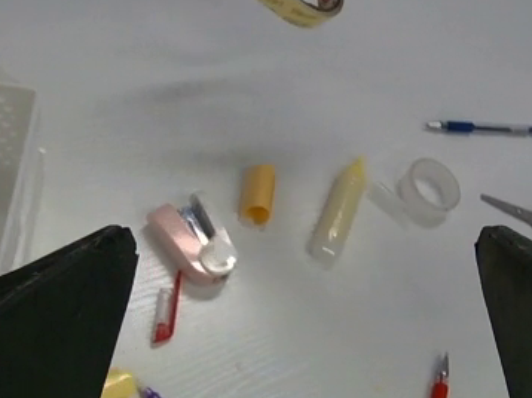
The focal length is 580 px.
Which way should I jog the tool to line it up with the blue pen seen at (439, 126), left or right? right
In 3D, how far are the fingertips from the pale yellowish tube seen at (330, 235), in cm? 29.5
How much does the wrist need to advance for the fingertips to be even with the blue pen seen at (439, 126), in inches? 11.8
